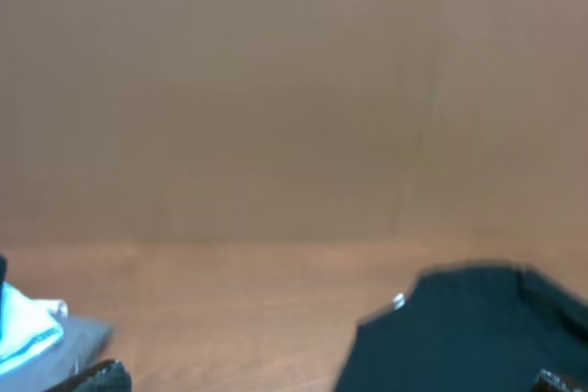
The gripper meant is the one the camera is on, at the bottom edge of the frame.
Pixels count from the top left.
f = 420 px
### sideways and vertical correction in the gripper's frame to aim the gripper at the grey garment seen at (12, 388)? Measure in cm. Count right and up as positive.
(-27.5, -20.4)

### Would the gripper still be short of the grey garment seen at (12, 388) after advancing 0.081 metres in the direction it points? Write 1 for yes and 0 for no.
1

